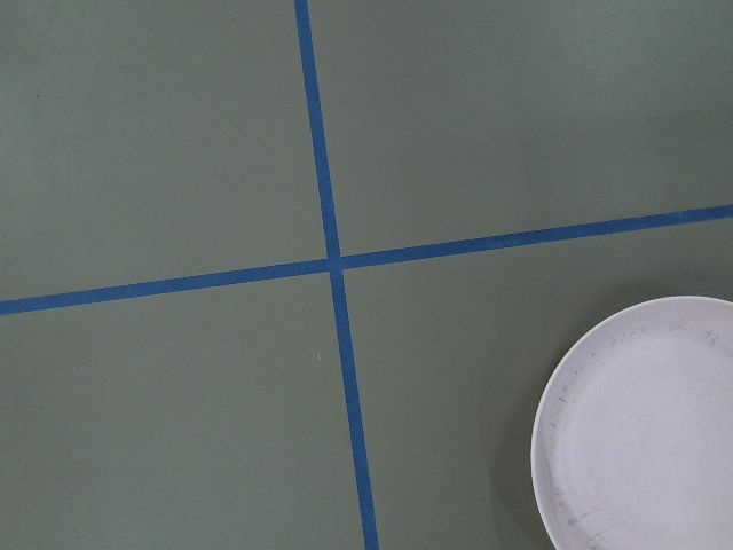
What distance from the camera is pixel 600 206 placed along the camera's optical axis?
406mm

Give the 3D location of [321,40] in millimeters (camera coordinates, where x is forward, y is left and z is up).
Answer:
(411, 35, 183)

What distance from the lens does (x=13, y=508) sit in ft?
1.24

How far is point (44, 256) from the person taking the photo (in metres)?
0.39

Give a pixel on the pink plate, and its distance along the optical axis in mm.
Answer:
(647, 424), 392 mm

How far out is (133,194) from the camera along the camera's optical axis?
1.304 ft

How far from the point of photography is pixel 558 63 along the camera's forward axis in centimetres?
41.4

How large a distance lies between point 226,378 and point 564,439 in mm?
250

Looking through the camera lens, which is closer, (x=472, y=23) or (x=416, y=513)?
(x=416, y=513)

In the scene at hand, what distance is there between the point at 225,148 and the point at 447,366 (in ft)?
0.77

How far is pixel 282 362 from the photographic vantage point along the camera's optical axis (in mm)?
391

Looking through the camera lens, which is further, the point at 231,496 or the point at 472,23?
the point at 472,23

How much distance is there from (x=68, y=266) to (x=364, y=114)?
248 millimetres

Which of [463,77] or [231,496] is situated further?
[463,77]

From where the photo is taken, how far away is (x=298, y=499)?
0.38 m

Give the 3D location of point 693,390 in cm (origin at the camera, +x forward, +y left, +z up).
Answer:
(39.4, -24.2, -8.3)

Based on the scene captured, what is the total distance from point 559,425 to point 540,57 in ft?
0.92

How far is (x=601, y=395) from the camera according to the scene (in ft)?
1.29
